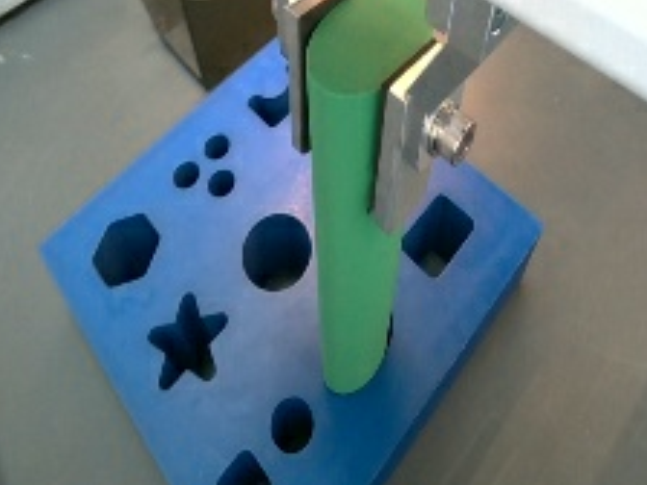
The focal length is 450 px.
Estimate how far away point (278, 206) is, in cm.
29.5
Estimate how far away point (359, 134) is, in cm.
12.7
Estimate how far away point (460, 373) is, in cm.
29.2
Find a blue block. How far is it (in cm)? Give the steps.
Location: (203, 324)
Edges: (86, 207), (414, 429)
Size in pixels = √((414 - 86)² + (429 - 207)²) = 396 px
True size ≈ 23.6 cm
Distance = focal length × true size / size in pixels = 450 × 23.6 / 396 = 26.8 cm
